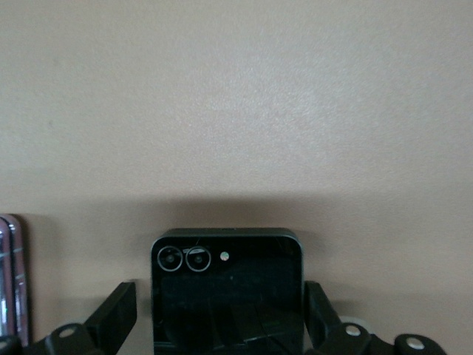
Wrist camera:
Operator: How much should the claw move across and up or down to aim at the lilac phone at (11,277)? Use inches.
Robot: 4.0 left; 0.7 up
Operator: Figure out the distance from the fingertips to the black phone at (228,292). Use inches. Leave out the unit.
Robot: 1.3
